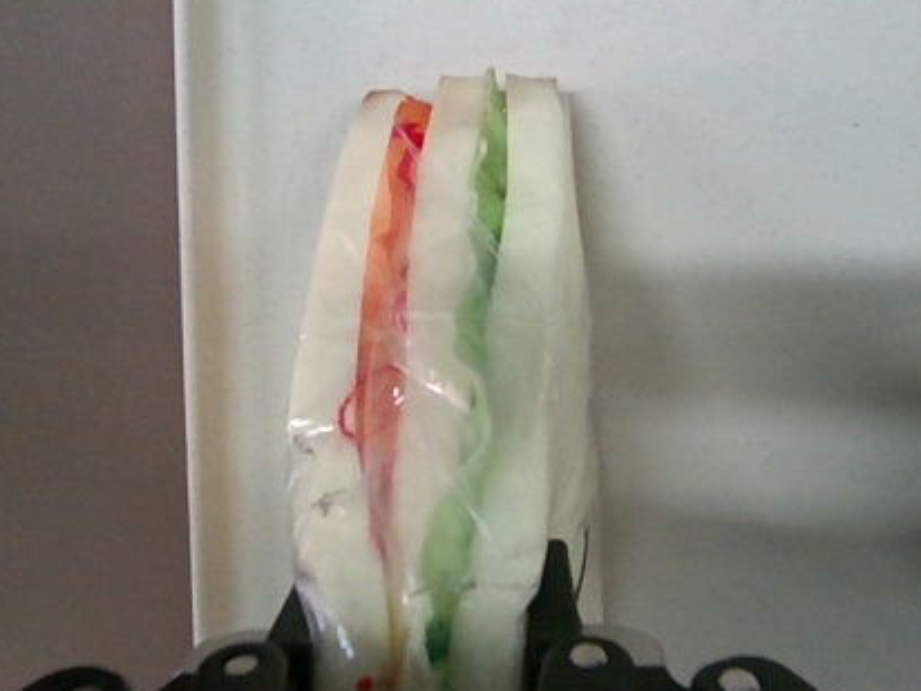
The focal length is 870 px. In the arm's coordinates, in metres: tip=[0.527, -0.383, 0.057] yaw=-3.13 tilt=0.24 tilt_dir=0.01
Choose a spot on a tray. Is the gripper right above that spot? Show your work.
Tray: pixel (877, 54)
Where the gripper would land: (494, 444)
Offset right in the picture ≈ 0.084 m
Offset up in the picture ≈ 0.091 m
Picture right, in the arm's axes = (cos(yaw), sin(yaw)) = (cos(-3.13), sin(-3.13)) = (-1.000, -0.012)
Picture up, in the arm's axes = (-sin(yaw), cos(yaw)) = (0.012, -1.000)
Move = offset right × picture right + offset up × picture up = 0.084 × (-1.000, -0.012) + 0.091 × (0.012, -1.000) = (-0.083, -0.092) m
Target = tip + move = (0.527, -0.383) + (-0.083, -0.092) = (0.444, -0.475) m
Length of the move = √((-0.083)² + (-0.092)²) = 0.124 m
Lined up (within 0.02 m)? 0.124 ≥ 0.02, so no
